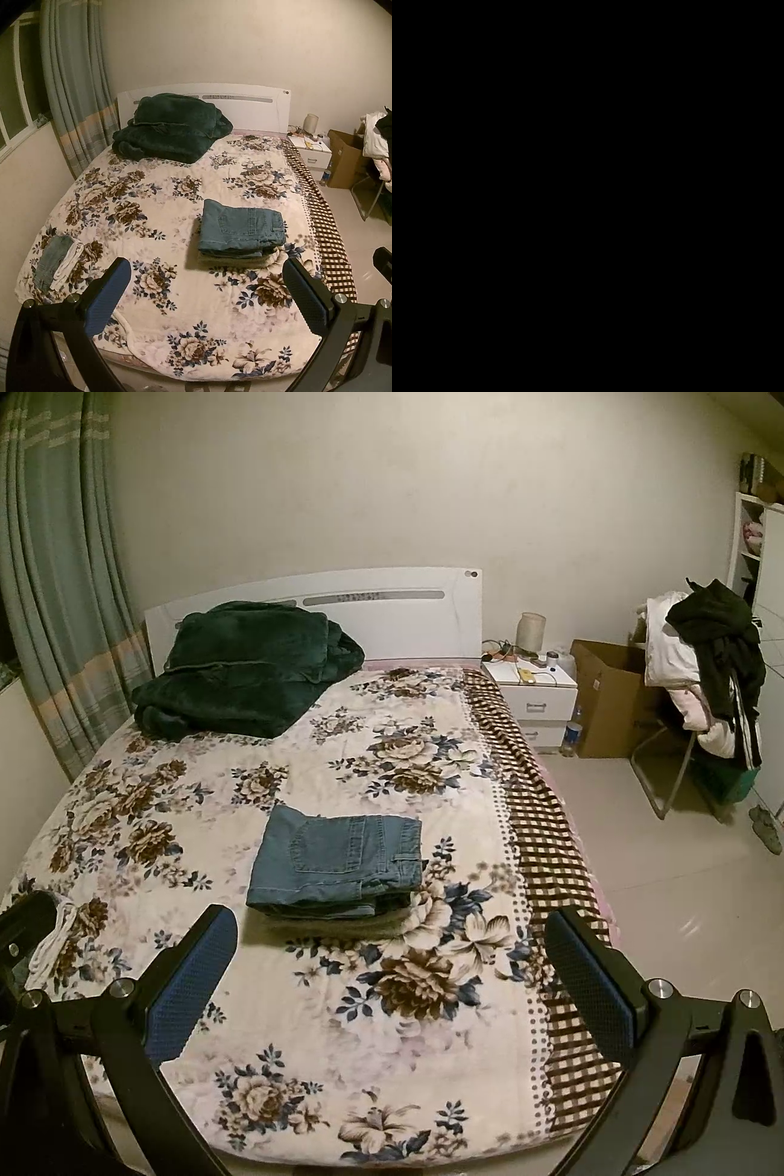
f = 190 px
**Estimate how far from the lens the folded jeans seen at (241,231) is. Report lengths in cm. Just the number.**
62.9

**From the camera, how far is the dark blanket seen at (171,130) in cm? Just the number.**
121.4

**Is the headboard seen at (253,110) nearer than 90 centimetres to the camera or not?**
No.

**Work out which of the spot at (241,141) and the spot at (125,110) is closer to the camera.**
spot at (241,141)

